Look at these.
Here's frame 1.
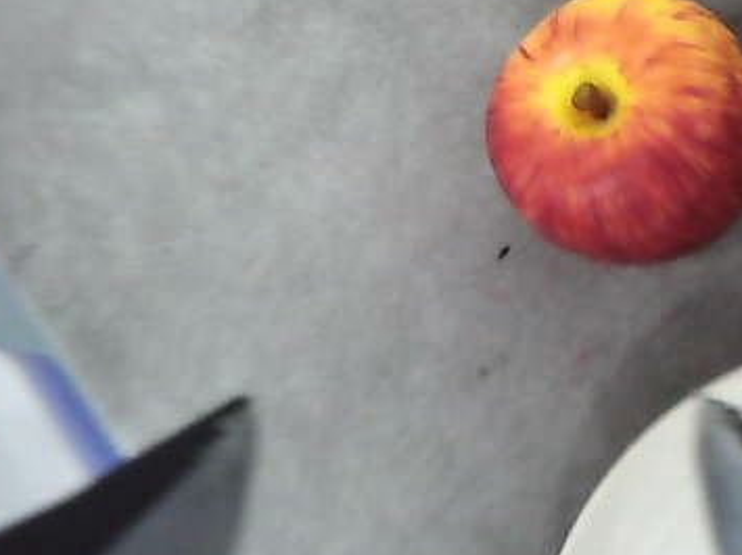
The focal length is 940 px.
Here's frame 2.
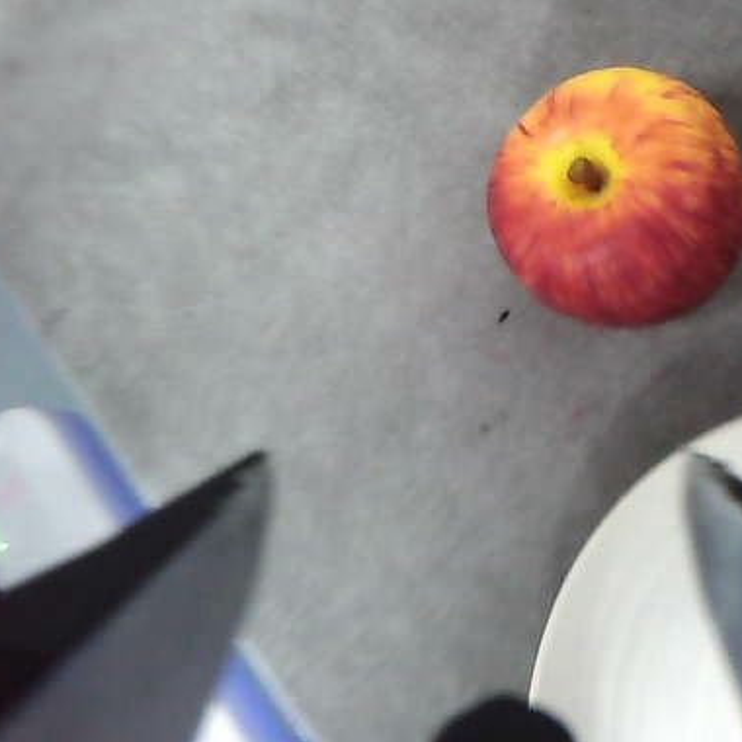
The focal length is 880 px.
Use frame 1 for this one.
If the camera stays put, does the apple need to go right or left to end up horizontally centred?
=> left
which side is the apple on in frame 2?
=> right
